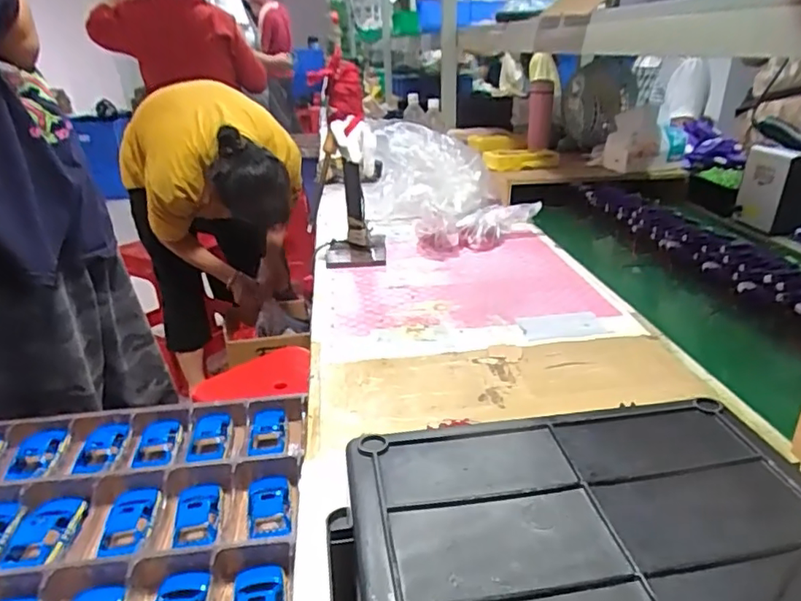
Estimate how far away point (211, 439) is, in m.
0.824
